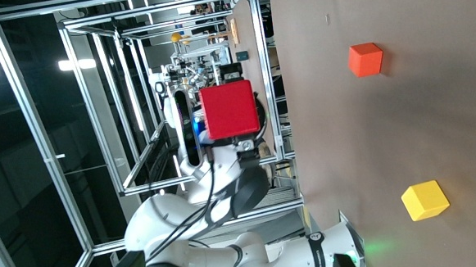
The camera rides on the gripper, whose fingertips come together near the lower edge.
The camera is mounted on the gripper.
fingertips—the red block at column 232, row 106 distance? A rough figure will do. Approximately 23 cm.
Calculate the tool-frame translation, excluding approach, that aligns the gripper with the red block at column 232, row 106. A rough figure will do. 2 cm left and 8 cm up.
